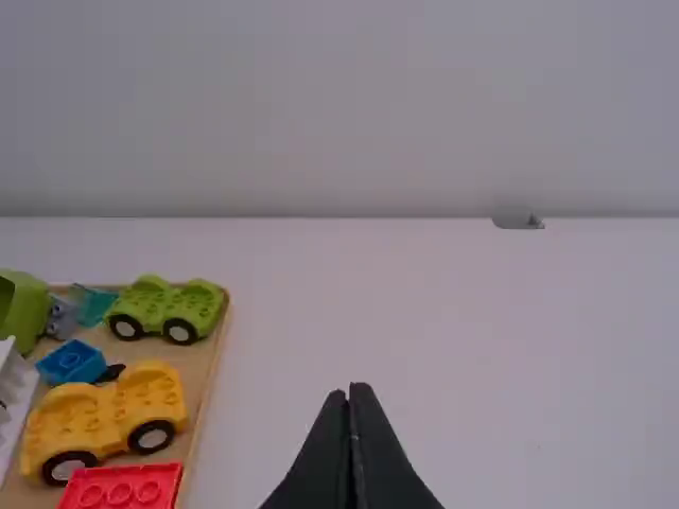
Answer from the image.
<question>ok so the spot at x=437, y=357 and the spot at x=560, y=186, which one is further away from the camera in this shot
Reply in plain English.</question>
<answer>The spot at x=560, y=186 is the more distant one.</answer>
